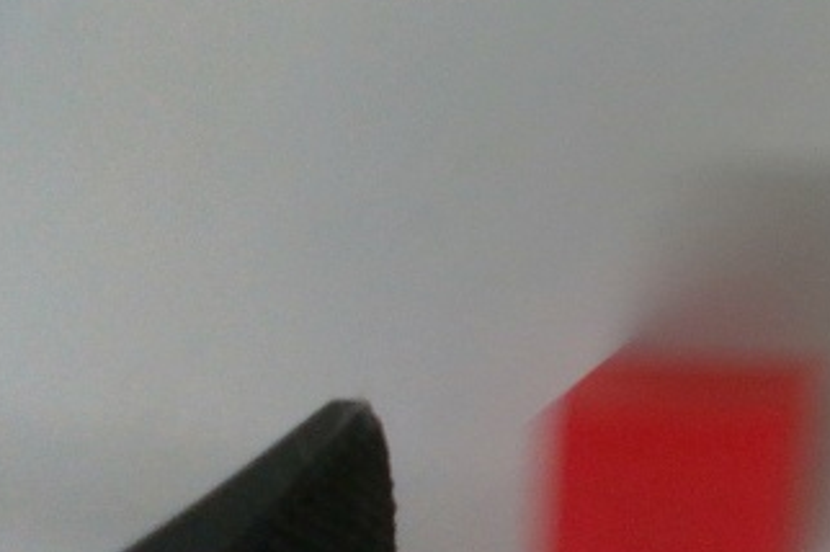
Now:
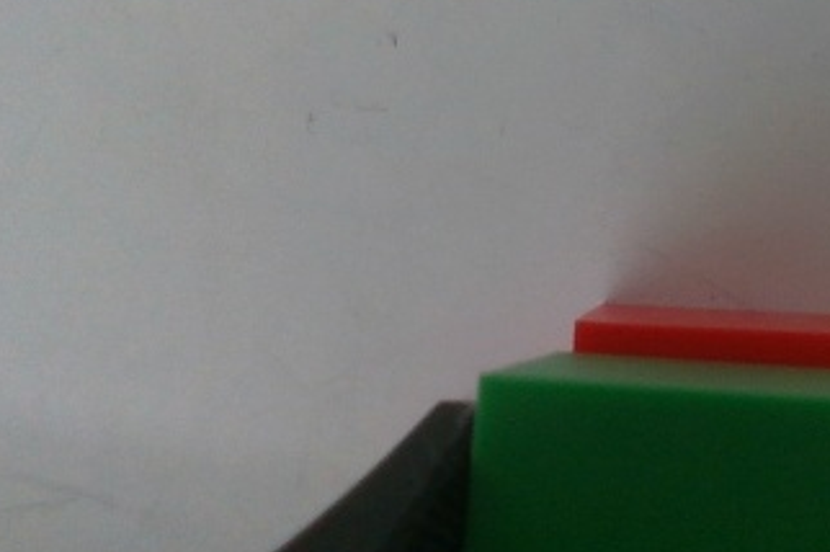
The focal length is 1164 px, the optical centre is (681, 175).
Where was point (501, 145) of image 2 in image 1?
[482, 287]
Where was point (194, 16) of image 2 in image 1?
[276, 208]
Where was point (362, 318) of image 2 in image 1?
[400, 406]
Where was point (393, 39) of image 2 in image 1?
[405, 217]
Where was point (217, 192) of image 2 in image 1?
[301, 325]
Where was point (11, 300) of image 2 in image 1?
[180, 399]
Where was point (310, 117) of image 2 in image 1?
[356, 273]
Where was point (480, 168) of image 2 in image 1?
[470, 303]
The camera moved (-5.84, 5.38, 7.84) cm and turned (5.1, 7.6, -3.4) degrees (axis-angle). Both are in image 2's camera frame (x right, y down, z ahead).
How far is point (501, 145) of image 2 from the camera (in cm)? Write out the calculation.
In image 1: (482, 287)
Lens distortion: small
Without the rotation = (482, 287) rotated by (-5.1, -7.6, 3.4) degrees = (305, 381)
Parallax in y = 381 − 145 = 236 px
Pixels from centre = 381 − 175 = 206 px
Depth = (focal length × move down − pixels from centre × move ahead) ÷ parallax = (1164 × 5.38 − 206 × 7.84) ÷ 236 = (6262.32 − 1615.04) ÷ 236 = 4647.28 ÷ 236 = 19.7 cm
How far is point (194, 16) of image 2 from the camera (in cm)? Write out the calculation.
In image 1: (276, 208)
Lens distortion: small
Without the rotation = (276, 208) rotated by (-5.1, -7.6, 3.4) degrees = (86, 287)
Parallax in y = 287 − 16 = 271 px
Pixels from centre = 287 − 175 = 112 px
Depth = (focal length × move down − pixels from centre × move ahead) ÷ parallax = (1164 × 5.38 − 112 × 7.84) ÷ 271 = (6262.32 − 878.08) ÷ 271 = 5384.24 ÷ 271 = 19.9 cm
